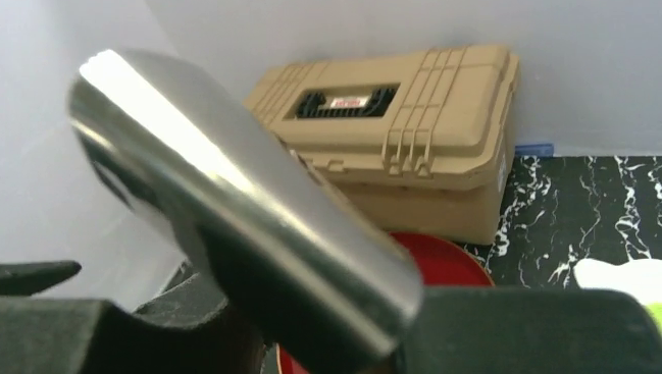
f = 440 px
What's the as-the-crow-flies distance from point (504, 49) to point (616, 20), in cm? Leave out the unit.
14.0

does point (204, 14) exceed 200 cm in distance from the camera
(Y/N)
N

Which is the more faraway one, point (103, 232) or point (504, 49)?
point (103, 232)

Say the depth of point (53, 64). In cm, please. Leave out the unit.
68.0

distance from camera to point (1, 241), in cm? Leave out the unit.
62.9

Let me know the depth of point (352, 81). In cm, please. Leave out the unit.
66.7

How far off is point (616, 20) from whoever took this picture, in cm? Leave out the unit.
56.5

